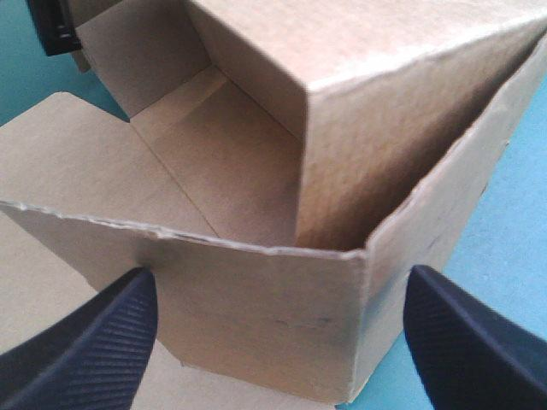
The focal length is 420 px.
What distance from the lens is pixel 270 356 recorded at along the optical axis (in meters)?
0.164

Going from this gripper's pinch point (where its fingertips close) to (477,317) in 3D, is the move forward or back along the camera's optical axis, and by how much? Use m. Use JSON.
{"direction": "back", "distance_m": 0.033}

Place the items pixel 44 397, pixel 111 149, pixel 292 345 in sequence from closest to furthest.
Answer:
pixel 44 397 → pixel 292 345 → pixel 111 149

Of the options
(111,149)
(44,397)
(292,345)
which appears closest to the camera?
(44,397)

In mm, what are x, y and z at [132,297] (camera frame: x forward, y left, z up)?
(103, 34, -27)

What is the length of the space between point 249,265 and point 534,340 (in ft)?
0.197

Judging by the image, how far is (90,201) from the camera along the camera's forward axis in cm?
33.7

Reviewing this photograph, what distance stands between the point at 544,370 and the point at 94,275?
0.429ft

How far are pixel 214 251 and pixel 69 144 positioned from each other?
1.049ft

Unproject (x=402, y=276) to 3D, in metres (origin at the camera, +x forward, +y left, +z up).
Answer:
(0.134, -0.041, -0.029)

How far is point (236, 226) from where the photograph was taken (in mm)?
300

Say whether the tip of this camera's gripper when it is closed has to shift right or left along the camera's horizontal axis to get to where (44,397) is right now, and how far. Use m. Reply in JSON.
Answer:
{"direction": "left", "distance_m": 0.037}

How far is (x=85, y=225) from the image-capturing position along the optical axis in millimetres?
112

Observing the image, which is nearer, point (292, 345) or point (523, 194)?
point (292, 345)

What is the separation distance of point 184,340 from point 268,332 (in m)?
0.055

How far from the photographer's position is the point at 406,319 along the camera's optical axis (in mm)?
120

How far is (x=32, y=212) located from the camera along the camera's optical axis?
0.115m

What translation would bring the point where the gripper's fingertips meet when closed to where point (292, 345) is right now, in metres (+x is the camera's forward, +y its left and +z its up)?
(0.022, -0.005, -0.023)

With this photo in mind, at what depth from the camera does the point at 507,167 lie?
30.0 cm

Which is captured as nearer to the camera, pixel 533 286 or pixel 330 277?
pixel 330 277

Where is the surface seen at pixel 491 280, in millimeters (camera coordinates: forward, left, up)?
(266, -136, -60)

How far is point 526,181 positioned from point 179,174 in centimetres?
25.0

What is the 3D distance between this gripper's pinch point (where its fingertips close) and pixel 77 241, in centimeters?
6.1

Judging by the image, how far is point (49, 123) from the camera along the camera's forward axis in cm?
38.9

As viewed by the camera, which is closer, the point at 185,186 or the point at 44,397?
the point at 44,397

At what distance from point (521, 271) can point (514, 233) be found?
25mm

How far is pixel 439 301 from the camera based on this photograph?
3.89 inches
